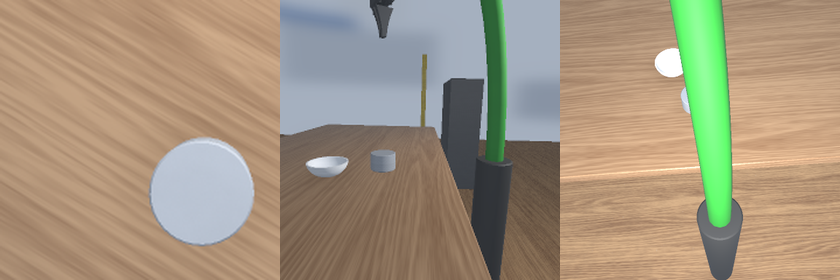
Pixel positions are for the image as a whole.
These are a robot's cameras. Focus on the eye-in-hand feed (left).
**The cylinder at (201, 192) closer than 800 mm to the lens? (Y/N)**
Y

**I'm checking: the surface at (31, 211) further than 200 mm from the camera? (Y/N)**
Y

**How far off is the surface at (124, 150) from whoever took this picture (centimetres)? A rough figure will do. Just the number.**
41

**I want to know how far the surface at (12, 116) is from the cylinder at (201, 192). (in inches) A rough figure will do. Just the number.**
5

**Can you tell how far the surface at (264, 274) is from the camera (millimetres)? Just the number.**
398

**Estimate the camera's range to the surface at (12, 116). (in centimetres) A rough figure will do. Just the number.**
42

